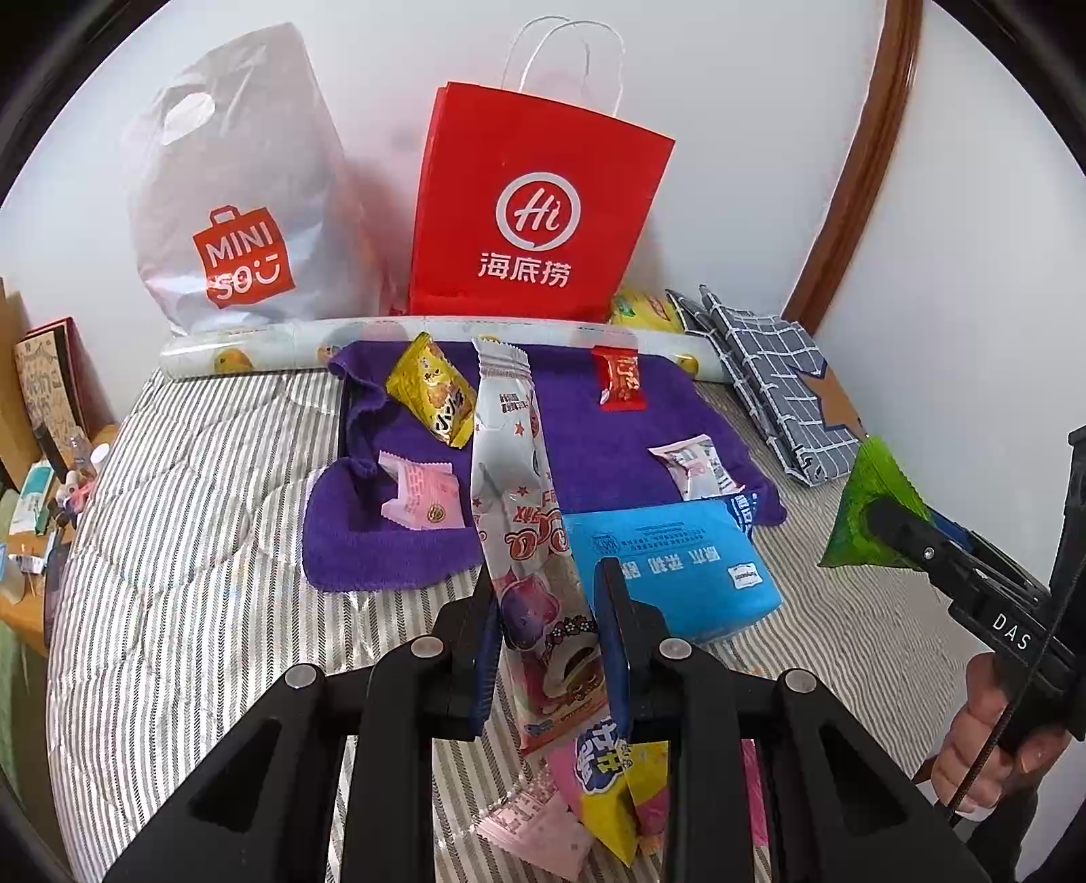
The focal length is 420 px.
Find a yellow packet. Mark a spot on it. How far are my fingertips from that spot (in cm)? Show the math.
Where the fingertips would meet: pixel (550, 571), depth: about 13.1 cm
Yellow packet: pixel (435, 401), depth: about 29.9 cm
Forward = object depth - fingertip depth = 29.9 - 13.1 = 16.8 cm
Right of the fingertips: about -8.6 cm
Down from the fingertips: about -8.0 cm
Distance = sqrt(forward^2 + right^2 + down^2) = sqrt(16.8^2 + (-8.6)^2 + (-8.0)^2) = 20.5 cm
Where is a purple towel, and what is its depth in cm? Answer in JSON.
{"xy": [611, 442], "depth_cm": 36.8}
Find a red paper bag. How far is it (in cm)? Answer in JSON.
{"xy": [537, 218], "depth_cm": 35.8}
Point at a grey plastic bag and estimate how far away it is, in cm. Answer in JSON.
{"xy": [238, 197], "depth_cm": 20.9}
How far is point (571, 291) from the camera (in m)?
0.427
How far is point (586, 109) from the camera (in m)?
0.279
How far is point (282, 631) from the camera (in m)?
0.182
